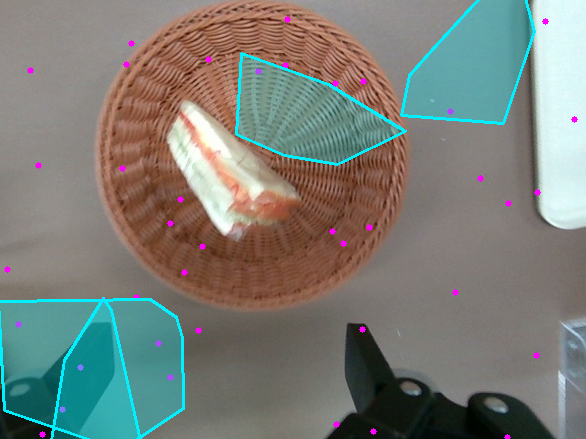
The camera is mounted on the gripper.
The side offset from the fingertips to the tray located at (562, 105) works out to 320 mm right.
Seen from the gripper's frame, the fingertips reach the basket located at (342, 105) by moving 94 mm right, 109 mm up and 255 mm forward.
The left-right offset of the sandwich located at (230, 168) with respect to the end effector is 13 mm left.
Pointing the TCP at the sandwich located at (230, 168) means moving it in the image up.
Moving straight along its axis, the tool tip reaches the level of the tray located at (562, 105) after 258 mm.
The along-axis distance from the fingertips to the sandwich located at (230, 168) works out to 167 mm.
